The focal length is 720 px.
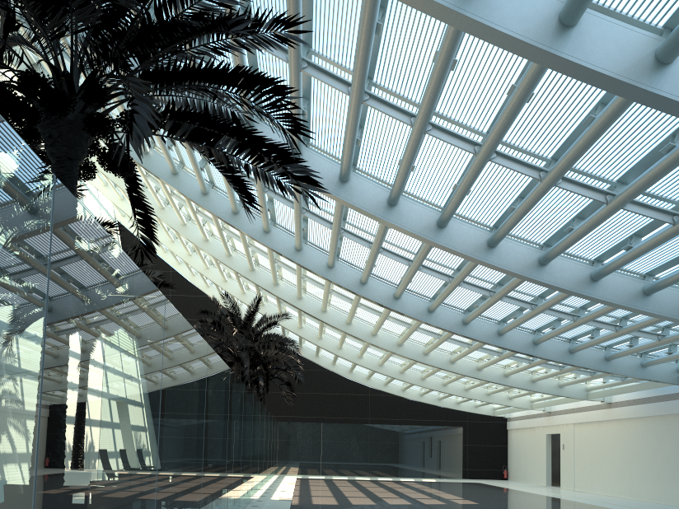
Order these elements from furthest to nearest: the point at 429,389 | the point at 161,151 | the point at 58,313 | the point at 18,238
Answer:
the point at 429,389
the point at 161,151
the point at 58,313
the point at 18,238

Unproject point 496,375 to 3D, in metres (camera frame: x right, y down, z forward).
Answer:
(5.42, 4.17, 24.58)

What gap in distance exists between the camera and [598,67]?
23.3 ft

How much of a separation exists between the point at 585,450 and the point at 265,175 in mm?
22105

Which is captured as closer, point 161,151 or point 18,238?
point 18,238

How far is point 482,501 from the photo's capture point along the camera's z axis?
2023cm

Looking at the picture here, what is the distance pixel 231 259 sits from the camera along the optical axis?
25208 mm

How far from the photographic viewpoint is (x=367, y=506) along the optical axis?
55.6ft

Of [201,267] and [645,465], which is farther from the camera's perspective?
[201,267]

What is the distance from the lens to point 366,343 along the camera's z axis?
27.0m

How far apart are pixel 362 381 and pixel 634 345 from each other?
20359 millimetres

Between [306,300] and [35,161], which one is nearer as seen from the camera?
[35,161]

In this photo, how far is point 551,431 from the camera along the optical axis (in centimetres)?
3015

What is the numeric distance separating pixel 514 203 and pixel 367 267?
19.5 ft

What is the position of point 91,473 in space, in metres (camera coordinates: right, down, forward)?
(-1.47, 1.29, 4.08)

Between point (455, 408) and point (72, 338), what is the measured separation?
112 ft

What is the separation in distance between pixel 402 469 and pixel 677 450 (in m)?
16.6

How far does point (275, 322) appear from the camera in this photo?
24.5 meters

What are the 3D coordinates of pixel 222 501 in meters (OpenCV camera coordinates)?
(-1.84, 3.84, 10.78)

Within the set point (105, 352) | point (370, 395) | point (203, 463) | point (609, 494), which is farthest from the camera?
point (370, 395)

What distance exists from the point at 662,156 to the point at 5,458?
8597mm

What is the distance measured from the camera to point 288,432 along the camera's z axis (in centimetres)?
3473

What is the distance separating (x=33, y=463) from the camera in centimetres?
319
